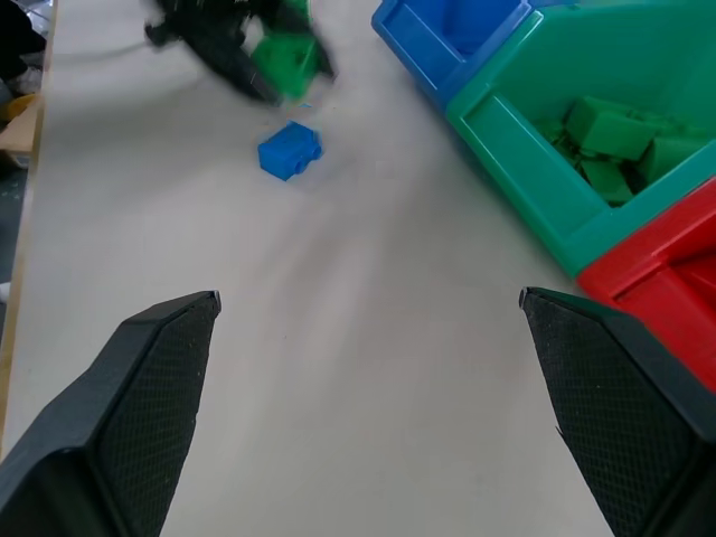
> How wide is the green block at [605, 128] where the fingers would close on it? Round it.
approx. 3 cm
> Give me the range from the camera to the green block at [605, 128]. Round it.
approx. 24 cm
